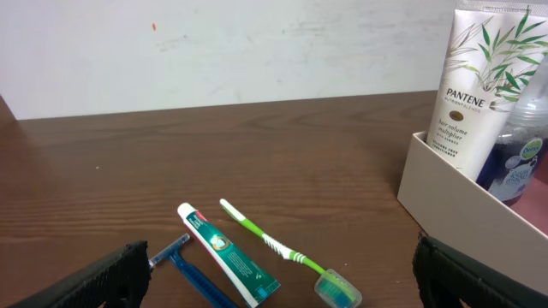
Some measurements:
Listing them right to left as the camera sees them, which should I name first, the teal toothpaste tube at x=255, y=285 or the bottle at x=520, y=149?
the bottle
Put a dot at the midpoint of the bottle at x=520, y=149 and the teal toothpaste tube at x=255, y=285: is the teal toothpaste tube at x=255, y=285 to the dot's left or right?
left
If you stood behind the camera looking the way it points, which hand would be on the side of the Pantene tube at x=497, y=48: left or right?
right
